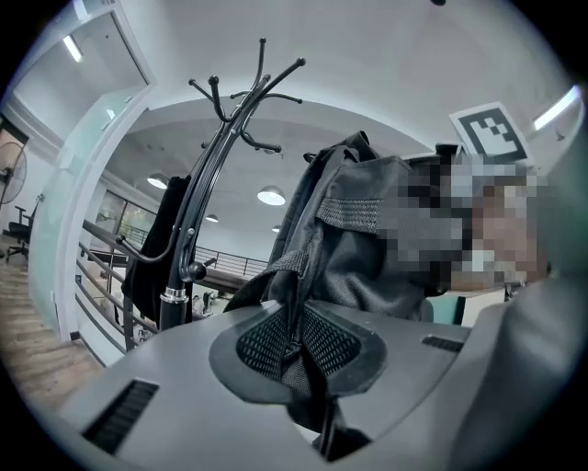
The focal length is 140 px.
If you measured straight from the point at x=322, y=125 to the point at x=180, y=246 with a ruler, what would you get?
1.174 m

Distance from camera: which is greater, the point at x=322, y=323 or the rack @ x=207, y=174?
The rack @ x=207, y=174

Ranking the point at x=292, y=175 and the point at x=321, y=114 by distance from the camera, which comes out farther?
The point at x=292, y=175

